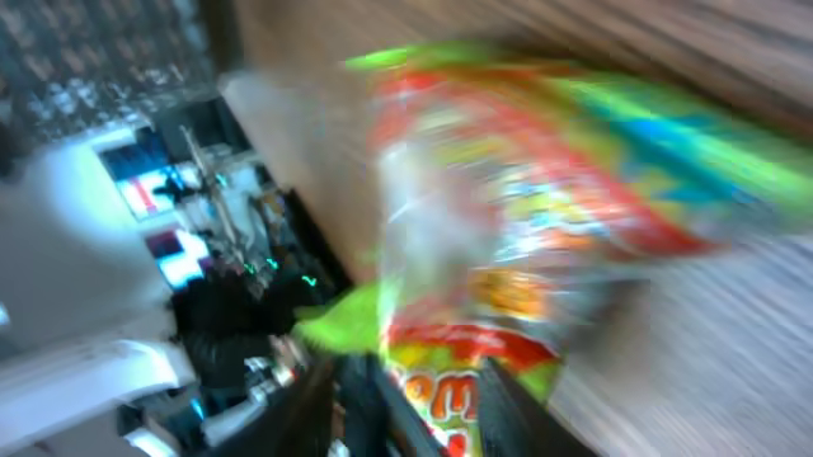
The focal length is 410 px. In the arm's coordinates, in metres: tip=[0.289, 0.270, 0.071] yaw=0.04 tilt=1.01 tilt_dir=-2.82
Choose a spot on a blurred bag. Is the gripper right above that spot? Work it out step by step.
Blurred bag: pixel (546, 216)
Going straight down, the gripper lands at: (539, 298)
Offset right in the picture ≈ -0.005 m
Offset up in the picture ≈ 0.025 m
Picture right, in the arm's axes = (cos(yaw), sin(yaw)) = (cos(0.04), sin(0.04)) = (0.999, 0.040)
Picture up, in the arm's axes = (-sin(yaw), cos(yaw)) = (-0.040, 0.999)
Move = offset right × picture right + offset up × picture up = -0.005 × (0.999, 0.040) + 0.025 × (-0.040, 0.999) = (-0.006, 0.025) m
Goal = tip + move = (0.289, 0.270) + (-0.006, 0.025) = (0.283, 0.295) m
Length of the move = √((-0.006)² + 0.025²) = 0.026 m
Lined up (within 0.02 m)? 0.026 ≥ 0.02, so no
